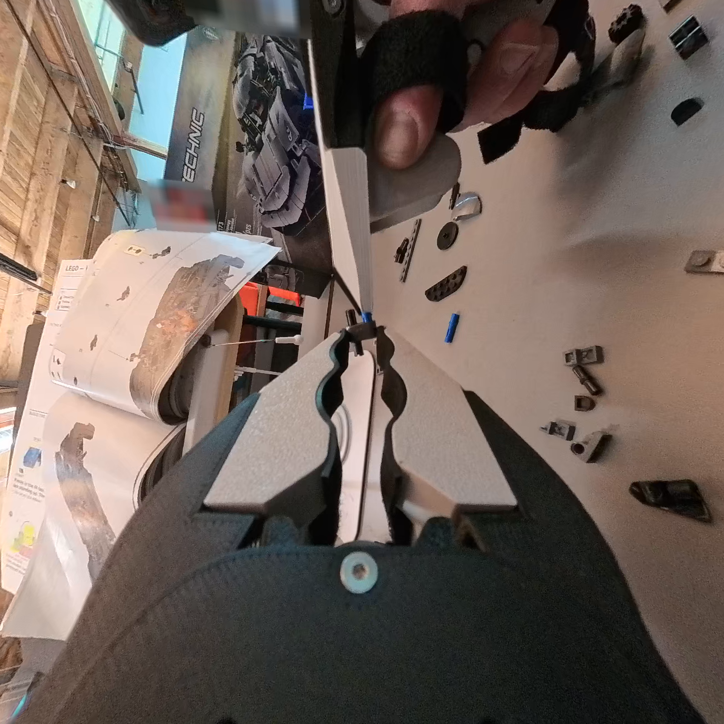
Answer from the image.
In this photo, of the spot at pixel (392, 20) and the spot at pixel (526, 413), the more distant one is the spot at pixel (526, 413).
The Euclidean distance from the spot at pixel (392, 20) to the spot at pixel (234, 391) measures one hundred thirty-seven centimetres.
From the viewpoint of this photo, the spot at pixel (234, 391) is one hundred thirty-three centimetres away.
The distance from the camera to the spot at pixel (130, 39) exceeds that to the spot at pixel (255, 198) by four hundred forty-three centimetres.
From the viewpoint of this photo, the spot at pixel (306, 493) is seven centimetres away.
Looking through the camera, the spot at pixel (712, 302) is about twelve centimetres away.
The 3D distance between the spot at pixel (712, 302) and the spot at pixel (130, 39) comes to eight hundred four centimetres.
